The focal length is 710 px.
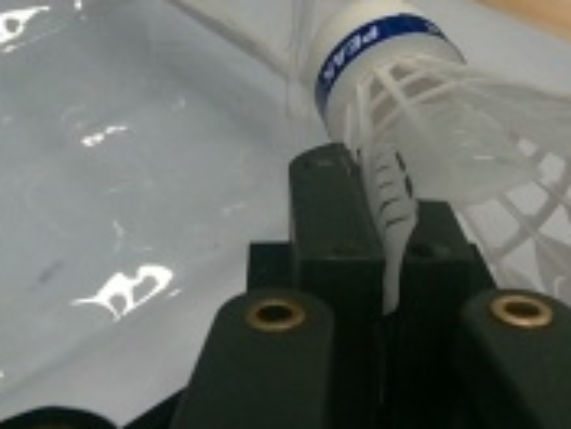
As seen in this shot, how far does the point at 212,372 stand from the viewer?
6.5cm

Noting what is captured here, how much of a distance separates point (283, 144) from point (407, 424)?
0.800 feet

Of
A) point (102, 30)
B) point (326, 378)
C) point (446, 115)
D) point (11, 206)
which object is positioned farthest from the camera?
point (102, 30)

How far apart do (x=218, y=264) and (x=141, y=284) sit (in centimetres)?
3.0

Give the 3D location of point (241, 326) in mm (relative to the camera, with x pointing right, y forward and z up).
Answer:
(-4, 73, -12)

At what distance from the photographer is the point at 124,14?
40.3 centimetres

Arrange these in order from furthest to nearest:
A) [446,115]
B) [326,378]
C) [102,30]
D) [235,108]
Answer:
[102,30]
[235,108]
[446,115]
[326,378]

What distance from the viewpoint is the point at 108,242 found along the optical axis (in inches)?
11.18

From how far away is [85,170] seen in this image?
1.032ft

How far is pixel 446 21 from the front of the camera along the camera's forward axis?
1.258ft

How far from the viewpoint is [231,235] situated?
0.283 m

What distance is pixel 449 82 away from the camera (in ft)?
0.433

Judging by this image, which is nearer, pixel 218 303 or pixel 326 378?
pixel 326 378

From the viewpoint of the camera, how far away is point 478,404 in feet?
0.227

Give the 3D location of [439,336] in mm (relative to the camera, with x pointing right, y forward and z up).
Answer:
(18, 81, -14)

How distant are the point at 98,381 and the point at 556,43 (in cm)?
28.0

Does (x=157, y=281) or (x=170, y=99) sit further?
(x=170, y=99)

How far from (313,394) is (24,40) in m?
0.373

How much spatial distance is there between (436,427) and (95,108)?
29.5 centimetres

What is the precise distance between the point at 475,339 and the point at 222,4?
350mm

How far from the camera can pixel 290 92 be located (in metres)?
0.345

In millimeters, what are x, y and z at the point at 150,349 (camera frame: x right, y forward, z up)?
(-47, 247, -47)

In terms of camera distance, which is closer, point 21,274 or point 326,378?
point 326,378
